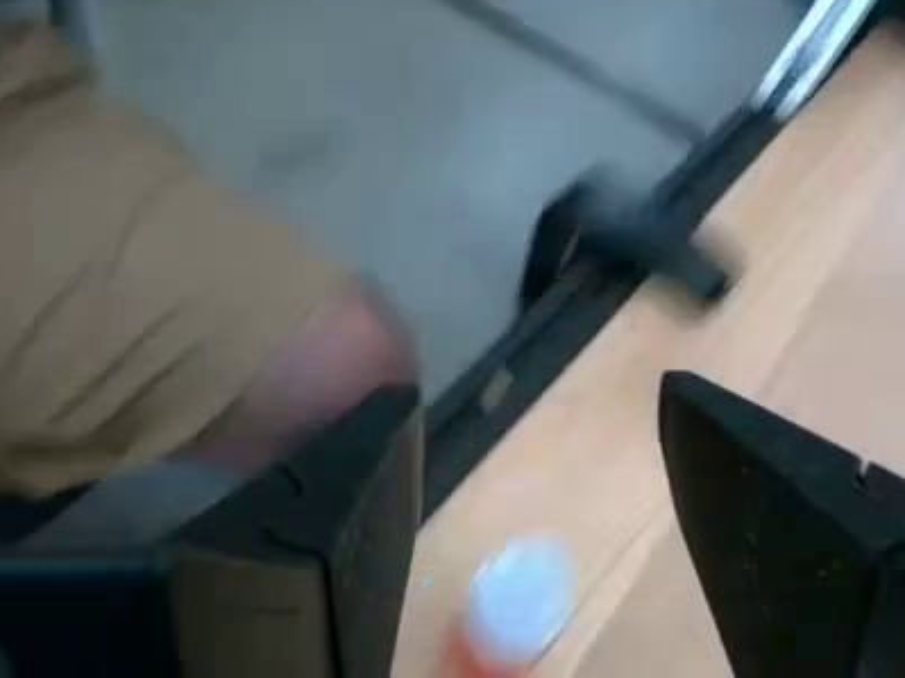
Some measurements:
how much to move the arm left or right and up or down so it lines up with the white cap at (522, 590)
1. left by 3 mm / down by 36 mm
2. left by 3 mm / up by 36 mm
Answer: 1
